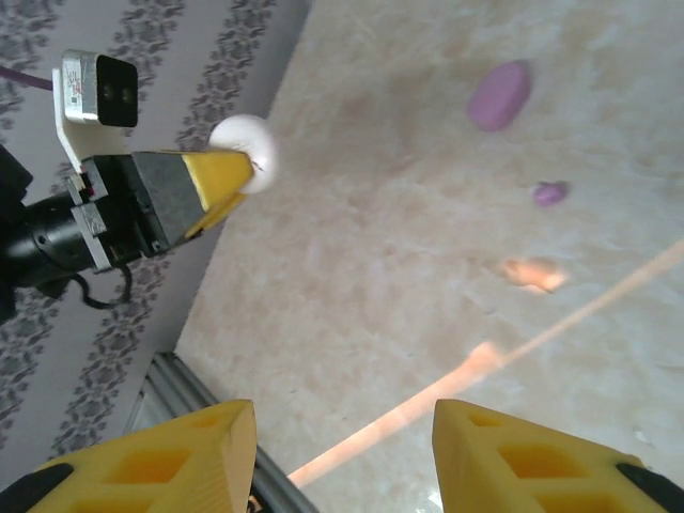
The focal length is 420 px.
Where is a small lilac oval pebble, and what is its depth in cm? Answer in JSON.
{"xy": [499, 96], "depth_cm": 36.8}
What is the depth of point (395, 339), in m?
0.400
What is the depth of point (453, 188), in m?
0.404
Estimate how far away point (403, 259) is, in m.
0.422
